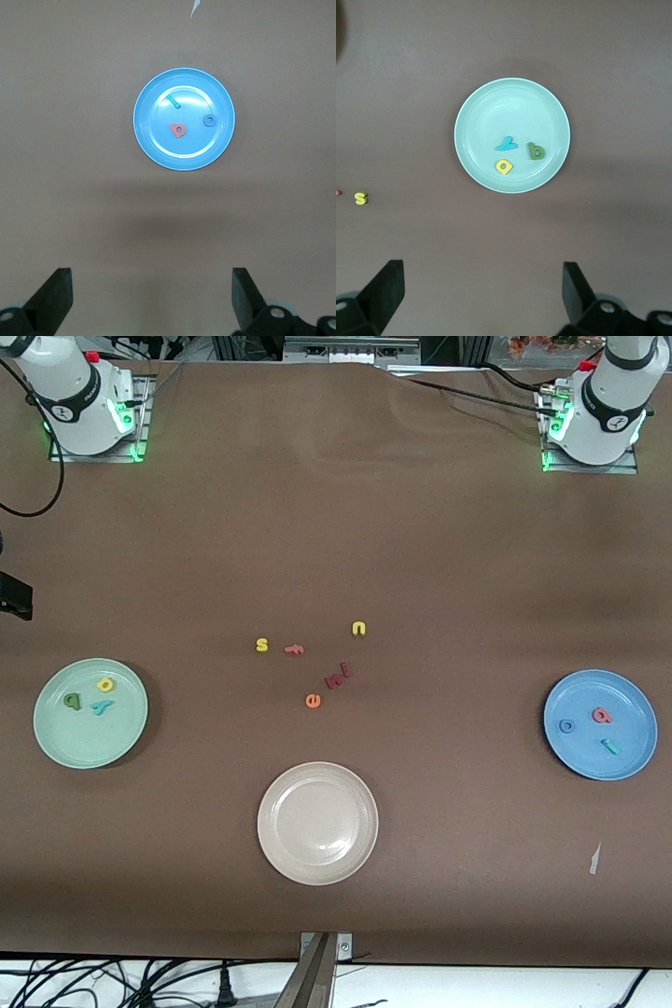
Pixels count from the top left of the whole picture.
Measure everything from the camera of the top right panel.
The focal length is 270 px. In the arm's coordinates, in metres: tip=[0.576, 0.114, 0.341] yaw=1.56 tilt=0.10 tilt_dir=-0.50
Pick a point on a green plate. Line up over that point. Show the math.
Green plate: pixel (512, 98)
Spot straight below the gripper: (505, 164)
Offset right in the picture ≈ 0.015 m
Offset up in the picture ≈ 0.115 m
Picture right, in the arm's axes = (cos(yaw), sin(yaw)) = (cos(1.56), sin(1.56)) = (0.011, 1.000)
Picture up, in the arm's axes = (-sin(yaw), cos(yaw)) = (-1.000, 0.011)
Move = offset right · picture right + offset up · picture up = 0.015 · (0.011, 1.000) + 0.115 · (-1.000, 0.011) = (-0.115, 0.016) m
Target = tip + move = (0.576, 0.114) + (-0.115, 0.016) = (0.461, 0.130) m
Distance to move = √((-0.115)² + 0.016²) = 0.116 m
Lined up before the move (within 0.02 m)? 0.116 ≥ 0.02, so no
